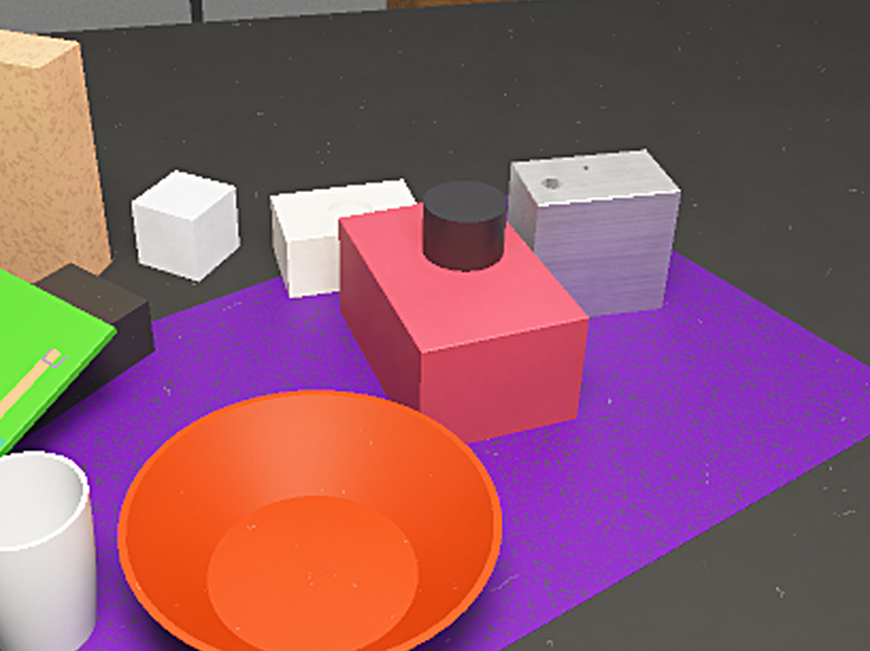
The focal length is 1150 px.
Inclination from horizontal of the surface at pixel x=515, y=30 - 0°
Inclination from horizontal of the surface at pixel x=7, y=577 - 87°
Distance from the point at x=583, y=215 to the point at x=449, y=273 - 8 cm
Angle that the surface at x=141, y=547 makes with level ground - 51°
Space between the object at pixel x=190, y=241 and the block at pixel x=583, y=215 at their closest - 14 cm
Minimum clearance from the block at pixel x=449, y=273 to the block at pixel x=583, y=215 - 1 cm
